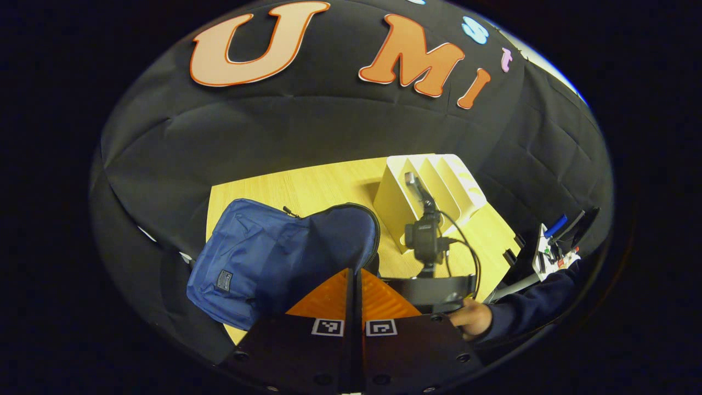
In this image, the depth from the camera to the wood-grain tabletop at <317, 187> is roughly 60.7 cm.
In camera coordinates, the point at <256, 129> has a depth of 41.0 cm.
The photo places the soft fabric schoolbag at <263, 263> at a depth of 30.3 cm.
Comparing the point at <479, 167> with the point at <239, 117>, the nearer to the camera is the point at <239, 117>.
